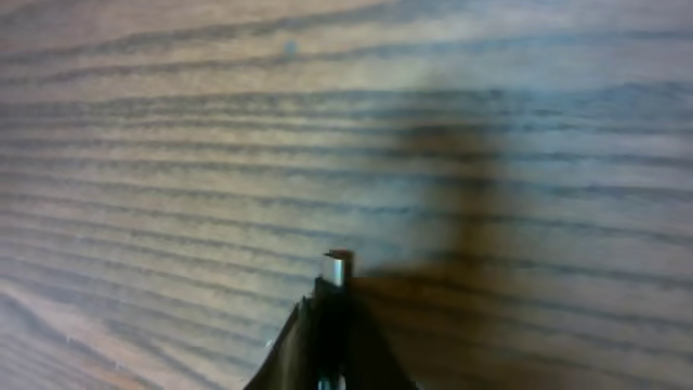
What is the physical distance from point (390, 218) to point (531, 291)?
0.040 metres

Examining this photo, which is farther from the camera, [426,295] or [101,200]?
[101,200]

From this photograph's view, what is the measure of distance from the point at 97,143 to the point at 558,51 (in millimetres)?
146

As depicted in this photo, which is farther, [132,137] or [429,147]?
[132,137]

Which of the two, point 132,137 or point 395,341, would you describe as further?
point 132,137

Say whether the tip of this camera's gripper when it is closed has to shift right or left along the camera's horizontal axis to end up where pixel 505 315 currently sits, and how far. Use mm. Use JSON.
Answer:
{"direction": "right", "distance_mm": 42}

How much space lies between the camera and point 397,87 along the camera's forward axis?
9.6cm

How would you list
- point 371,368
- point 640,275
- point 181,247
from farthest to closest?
1. point 181,247
2. point 640,275
3. point 371,368

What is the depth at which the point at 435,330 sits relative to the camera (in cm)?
9.5

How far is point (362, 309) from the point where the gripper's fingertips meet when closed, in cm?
1.0

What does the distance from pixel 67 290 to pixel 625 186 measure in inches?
7.13

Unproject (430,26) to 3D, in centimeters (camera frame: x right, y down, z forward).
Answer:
(2.3, -4.4, 9.3)

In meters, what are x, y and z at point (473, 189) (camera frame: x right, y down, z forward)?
(0.034, -0.001, 0.092)

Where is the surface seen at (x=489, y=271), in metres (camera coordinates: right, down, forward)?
(0.038, 0.020, 0.091)

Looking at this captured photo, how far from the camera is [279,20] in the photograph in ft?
0.341

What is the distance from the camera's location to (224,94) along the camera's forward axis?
110mm

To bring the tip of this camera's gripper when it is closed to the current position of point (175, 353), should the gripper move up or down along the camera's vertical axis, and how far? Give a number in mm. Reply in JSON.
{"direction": "down", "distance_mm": 20}

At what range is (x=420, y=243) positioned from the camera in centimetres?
9.6

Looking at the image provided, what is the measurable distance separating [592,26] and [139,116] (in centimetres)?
13.4

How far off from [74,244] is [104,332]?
0.034 m

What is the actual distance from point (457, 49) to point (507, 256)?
0.181ft

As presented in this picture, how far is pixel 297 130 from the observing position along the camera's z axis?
4.08 inches

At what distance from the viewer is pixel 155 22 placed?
0.116 m

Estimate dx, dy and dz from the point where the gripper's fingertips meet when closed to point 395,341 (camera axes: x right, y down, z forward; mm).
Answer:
(15, 7, 4)

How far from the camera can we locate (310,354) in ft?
0.222

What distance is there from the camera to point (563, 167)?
0.282 ft

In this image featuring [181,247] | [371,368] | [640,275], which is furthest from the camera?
[181,247]
